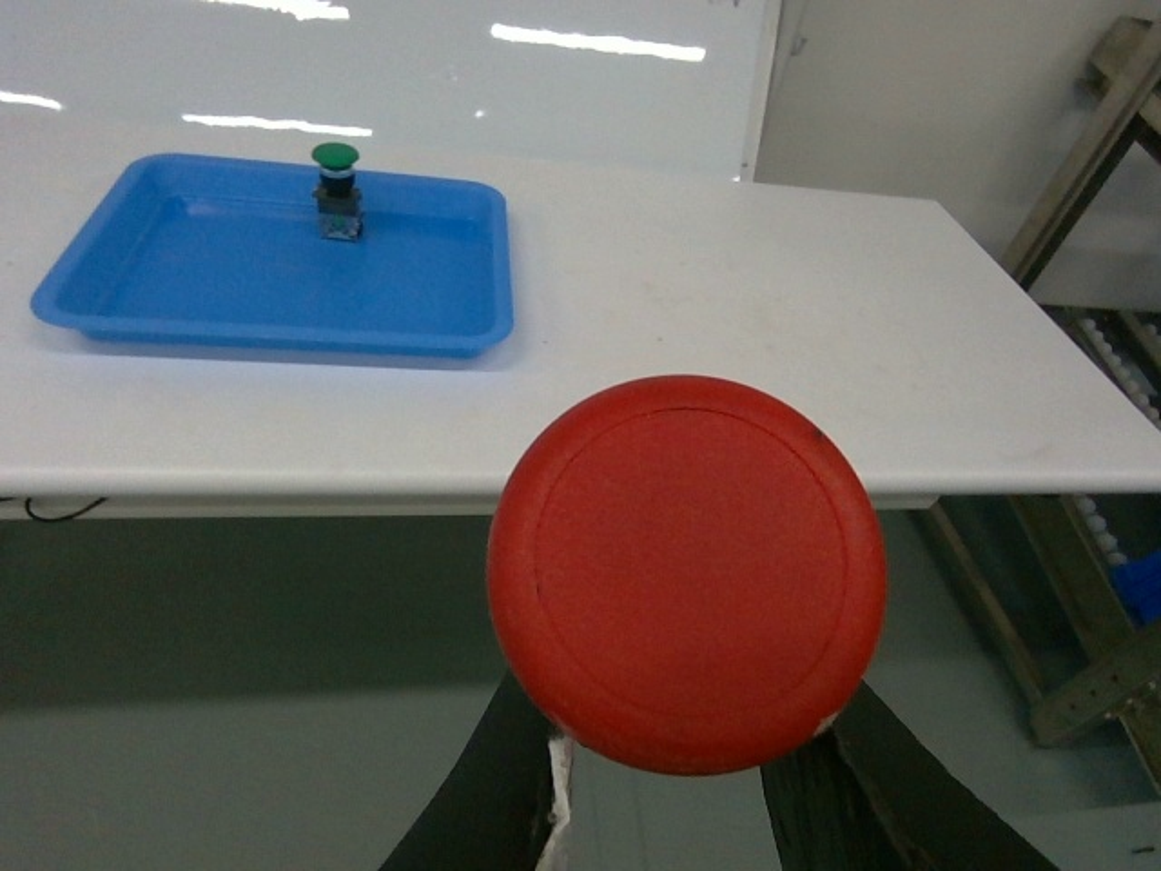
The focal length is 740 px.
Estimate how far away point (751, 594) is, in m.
0.067
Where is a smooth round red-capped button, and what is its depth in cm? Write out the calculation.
Pixel: (686, 567)
Edges: (488, 575), (884, 575)
Apparent span = 884 − 488 = 396 px
Real span ≈ 3.7 cm
Depth = focal length × real span / apparent span = 740 × 3.7 / 396 = 6.9 cm
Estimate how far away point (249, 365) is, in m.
0.533
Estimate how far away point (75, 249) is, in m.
0.544
